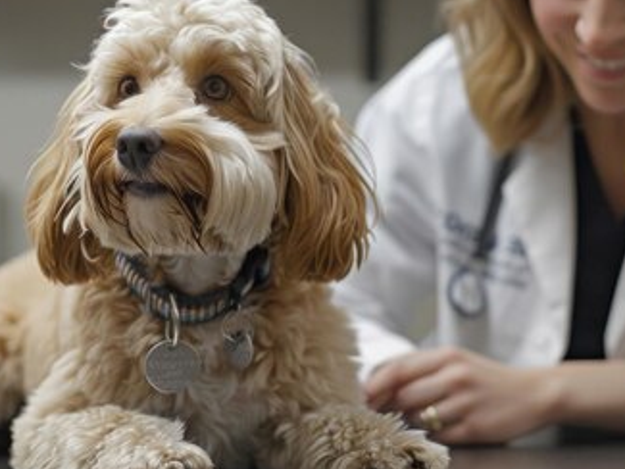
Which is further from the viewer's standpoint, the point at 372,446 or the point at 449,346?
the point at 449,346

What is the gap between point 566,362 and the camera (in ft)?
4.99

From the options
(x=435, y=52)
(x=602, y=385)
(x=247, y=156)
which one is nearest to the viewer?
(x=247, y=156)

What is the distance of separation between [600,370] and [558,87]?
34 centimetres

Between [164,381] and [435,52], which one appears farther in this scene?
[435,52]

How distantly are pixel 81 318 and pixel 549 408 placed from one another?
1.72 feet

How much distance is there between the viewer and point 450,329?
165 cm

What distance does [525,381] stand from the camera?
4.52ft

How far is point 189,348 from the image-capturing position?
3.42 ft

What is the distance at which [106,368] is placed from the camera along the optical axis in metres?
1.07

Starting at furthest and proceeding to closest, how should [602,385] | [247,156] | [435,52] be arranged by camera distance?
[435,52]
[602,385]
[247,156]

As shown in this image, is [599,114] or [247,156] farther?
[599,114]

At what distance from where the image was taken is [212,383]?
1060mm

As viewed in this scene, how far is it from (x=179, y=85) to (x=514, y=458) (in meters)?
0.50

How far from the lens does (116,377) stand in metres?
1.07

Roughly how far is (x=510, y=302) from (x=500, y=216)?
102 mm

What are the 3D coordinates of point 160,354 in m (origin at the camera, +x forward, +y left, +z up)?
(1.04, 0.11, -0.09)

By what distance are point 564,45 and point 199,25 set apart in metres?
0.56

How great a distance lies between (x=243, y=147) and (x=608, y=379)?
1.98 feet

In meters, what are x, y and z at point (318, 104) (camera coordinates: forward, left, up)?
(1.06, 0.00, 0.10)

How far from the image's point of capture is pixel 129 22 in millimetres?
1026

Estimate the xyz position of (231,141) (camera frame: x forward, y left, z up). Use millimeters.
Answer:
(972, 57, 66)

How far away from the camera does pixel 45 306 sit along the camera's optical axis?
1.19 meters
